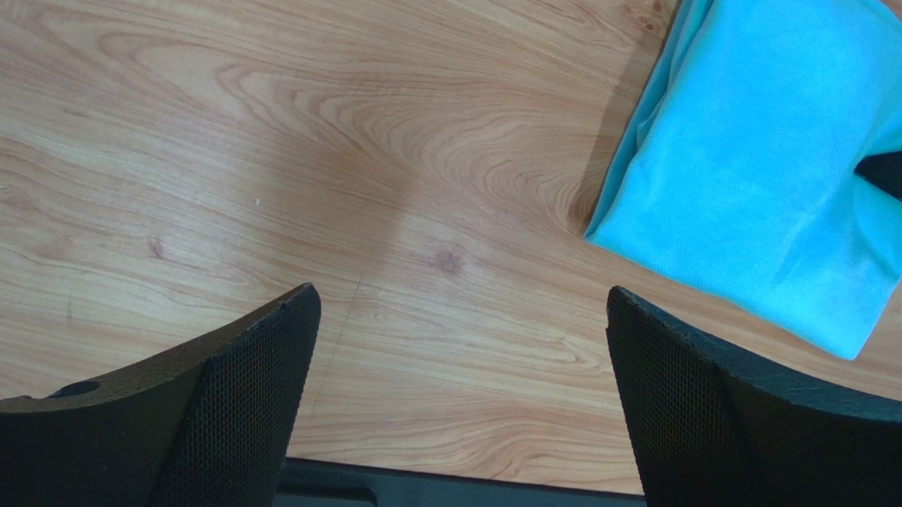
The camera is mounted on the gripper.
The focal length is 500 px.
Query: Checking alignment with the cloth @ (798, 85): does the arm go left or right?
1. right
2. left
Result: 1
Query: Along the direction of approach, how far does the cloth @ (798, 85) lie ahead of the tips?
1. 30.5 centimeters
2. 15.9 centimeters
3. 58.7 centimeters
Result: 2
